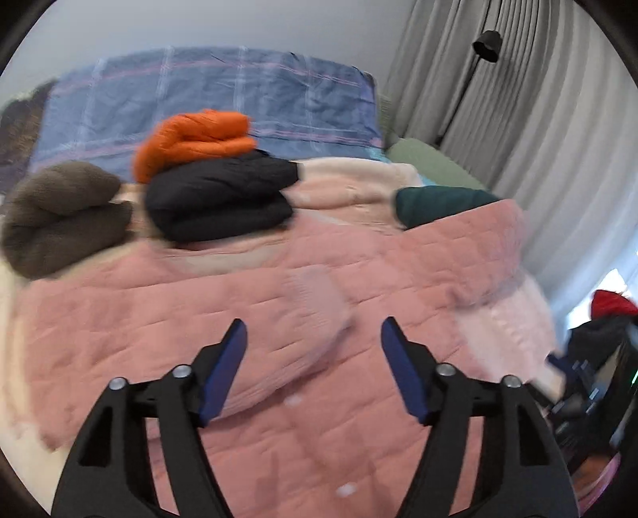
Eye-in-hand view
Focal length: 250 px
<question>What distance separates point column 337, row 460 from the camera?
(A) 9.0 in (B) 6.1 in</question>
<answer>B</answer>
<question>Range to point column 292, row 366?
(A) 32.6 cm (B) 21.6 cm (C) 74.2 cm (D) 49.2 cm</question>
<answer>B</answer>
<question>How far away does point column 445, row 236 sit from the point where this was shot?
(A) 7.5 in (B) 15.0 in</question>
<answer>B</answer>
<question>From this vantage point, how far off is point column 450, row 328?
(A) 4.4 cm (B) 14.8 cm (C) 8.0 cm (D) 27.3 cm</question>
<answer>D</answer>
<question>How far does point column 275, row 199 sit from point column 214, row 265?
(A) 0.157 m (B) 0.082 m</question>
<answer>A</answer>
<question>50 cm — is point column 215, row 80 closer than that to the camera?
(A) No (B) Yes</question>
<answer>A</answer>
